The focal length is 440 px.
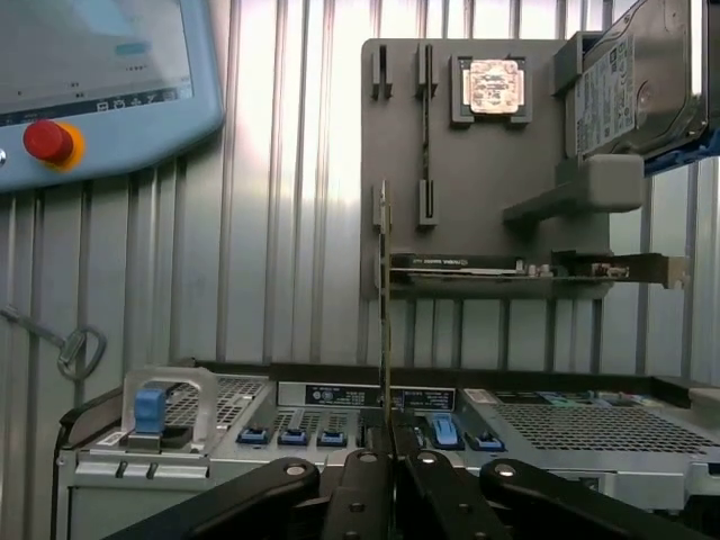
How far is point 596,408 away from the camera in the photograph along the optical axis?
0.311 metres

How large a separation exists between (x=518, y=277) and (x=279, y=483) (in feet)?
0.777

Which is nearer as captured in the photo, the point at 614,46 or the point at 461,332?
the point at 614,46

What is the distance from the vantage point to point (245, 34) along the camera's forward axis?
1.225ft

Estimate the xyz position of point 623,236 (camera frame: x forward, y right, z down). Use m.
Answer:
(0.376, 0.227, -0.033)

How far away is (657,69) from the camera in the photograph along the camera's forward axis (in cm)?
25.1

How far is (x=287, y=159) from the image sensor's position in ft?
1.220

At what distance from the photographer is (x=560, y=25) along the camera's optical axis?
1.237 ft

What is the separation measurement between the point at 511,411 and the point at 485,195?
172 millimetres

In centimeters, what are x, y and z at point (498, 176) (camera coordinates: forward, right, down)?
(36.7, 11.6, -8.3)

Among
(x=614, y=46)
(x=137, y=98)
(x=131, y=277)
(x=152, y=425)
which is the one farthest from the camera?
(x=131, y=277)

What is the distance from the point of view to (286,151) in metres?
0.372

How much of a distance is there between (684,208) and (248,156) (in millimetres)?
376

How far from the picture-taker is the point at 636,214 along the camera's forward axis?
0.376 metres

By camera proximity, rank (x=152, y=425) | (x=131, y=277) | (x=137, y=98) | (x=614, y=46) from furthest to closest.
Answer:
(x=131, y=277) > (x=137, y=98) > (x=614, y=46) > (x=152, y=425)

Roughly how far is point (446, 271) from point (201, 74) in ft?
0.783

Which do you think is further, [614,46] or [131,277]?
[131,277]

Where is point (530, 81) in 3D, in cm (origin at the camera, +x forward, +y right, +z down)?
(35.7, 13.9, -15.7)

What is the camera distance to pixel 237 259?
371mm

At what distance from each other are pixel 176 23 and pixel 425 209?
243mm

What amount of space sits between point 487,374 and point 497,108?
8.44 inches

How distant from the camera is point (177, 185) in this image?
37.2 centimetres

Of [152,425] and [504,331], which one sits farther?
[504,331]
